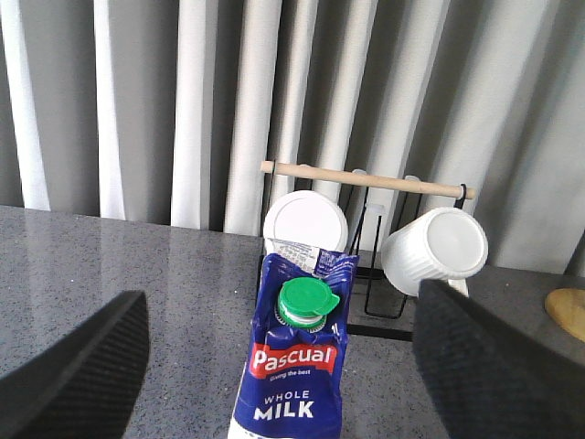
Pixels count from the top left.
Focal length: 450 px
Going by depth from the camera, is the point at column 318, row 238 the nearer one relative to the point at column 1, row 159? Yes
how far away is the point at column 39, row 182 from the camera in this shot 66.0 centimetres
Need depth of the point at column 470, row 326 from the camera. 8.3 centimetres
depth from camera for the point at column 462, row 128 61.8 centimetres
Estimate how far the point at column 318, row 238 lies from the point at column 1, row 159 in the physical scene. 53.3 centimetres
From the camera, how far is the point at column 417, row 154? 66.5 centimetres
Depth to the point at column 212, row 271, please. 59.9 centimetres
